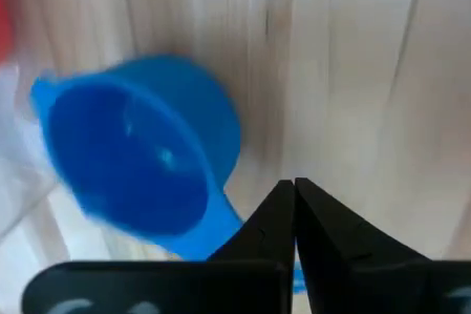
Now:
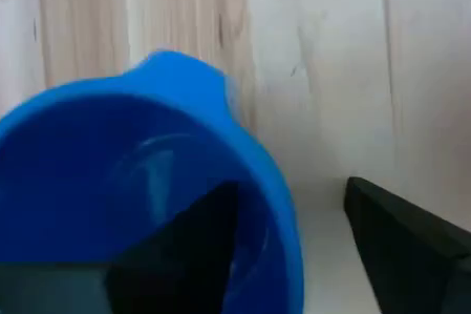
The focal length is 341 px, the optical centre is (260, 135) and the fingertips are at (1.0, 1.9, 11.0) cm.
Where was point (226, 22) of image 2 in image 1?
[272, 15]
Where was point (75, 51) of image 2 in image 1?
[150, 3]
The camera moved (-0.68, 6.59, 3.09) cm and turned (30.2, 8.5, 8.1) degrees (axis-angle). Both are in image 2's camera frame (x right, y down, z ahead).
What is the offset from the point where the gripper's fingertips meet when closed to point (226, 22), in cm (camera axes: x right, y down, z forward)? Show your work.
Same point in image 1: (272, 15)
Lens distortion: small
Corrected for the turn = (272, 15) rotated by (-30.2, -8.5, -8.1) degrees = (217, 203)
Disparity in y = 203 − 22 = 181 px
Pixels from centre = 203 − 135 = 68 px
Depth = (focal length × move down − pixels from centre × move ahead) / disparity = (341 × 6.59 − 68 × 3.09) / 181 = (2247.19 − 210.12) / 181 = 2037.07 / 181 = 11.3 cm
Right of the camera = (x − centre x) × depth / focal length = (226 − 260) × 11.3 / 341 = -1.1 cm
Down from the camera = (y − centre y) × depth / focal length = (22 − 135) × 11.3 / 341 = -3.7 cm
Offset = (right, down, depth) − fingertips = (-1.1, -3.7, 11.3) − (1.0, 1.9, 11.0) = (-2.1, -5.6, 0.3) cm
Would the fingertips close on that exact spot? no
